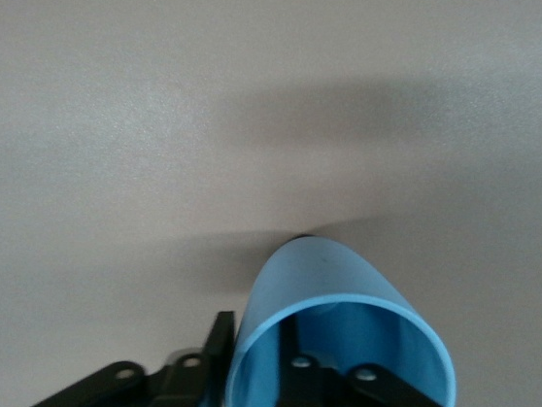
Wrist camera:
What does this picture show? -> A black gripper has its fingers at the rim of a light-blue cup, against a plain greyish surface with soft shadows.
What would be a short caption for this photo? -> Black gripper holding a blue cup
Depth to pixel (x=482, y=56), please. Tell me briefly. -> The distance between the lens and pixel (x=482, y=56) is 19.3 cm.
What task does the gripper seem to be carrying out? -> It seems to be gripping a cup to pick it up or put it down.
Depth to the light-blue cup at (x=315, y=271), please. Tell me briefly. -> The z-distance from the camera to the light-blue cup at (x=315, y=271) is 14.5 cm.
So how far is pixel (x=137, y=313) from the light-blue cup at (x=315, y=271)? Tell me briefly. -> The segment joining pixel (x=137, y=313) and the light-blue cup at (x=315, y=271) has a length of 12.7 cm.
